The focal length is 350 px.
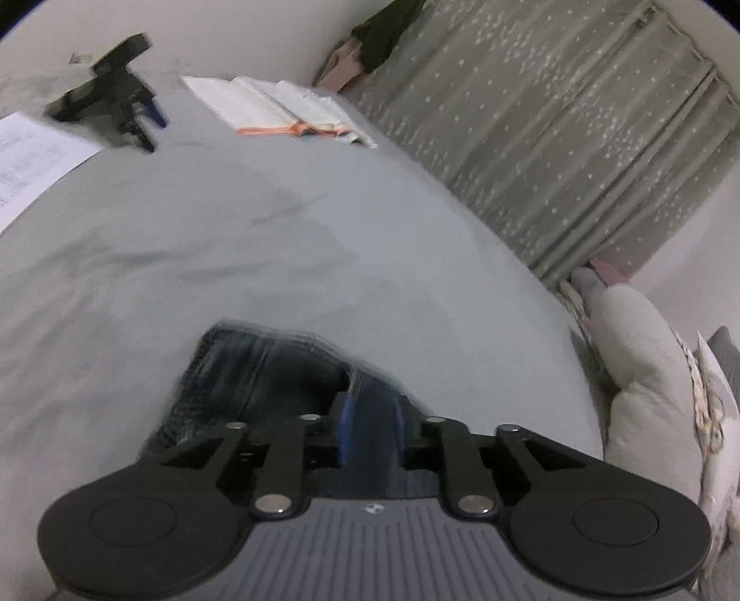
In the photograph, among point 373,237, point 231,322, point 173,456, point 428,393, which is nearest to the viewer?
point 173,456

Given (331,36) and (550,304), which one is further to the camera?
(331,36)

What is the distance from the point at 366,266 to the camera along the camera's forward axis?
1.611ft

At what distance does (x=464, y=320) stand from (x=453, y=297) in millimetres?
53

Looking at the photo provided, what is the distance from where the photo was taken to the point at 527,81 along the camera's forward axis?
1640 mm

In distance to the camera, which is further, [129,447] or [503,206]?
[503,206]

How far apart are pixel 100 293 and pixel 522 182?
2284 millimetres

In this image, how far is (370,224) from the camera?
60.1cm

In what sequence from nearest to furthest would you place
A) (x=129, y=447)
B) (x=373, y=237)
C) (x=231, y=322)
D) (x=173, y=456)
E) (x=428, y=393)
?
(x=173, y=456), (x=129, y=447), (x=231, y=322), (x=428, y=393), (x=373, y=237)

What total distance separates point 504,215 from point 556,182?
0.436m

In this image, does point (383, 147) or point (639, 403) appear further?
point (383, 147)

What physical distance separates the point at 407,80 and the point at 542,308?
5.980ft

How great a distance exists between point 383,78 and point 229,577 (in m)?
2.532

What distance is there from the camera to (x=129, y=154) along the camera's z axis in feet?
1.076

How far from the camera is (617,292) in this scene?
94.1cm

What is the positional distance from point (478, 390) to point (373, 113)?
2211 millimetres

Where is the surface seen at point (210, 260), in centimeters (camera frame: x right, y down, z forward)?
(-16.3, -6.1, 31.4)

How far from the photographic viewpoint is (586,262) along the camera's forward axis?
6.643 ft

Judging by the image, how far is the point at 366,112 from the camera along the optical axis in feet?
6.777

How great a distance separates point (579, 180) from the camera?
5.929 feet

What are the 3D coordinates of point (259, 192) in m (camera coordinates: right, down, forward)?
(-0.165, -0.187, 0.455)

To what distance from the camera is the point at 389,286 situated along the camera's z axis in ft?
1.617

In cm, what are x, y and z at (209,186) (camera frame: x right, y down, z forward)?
(-21.5, -17.8, 39.1)
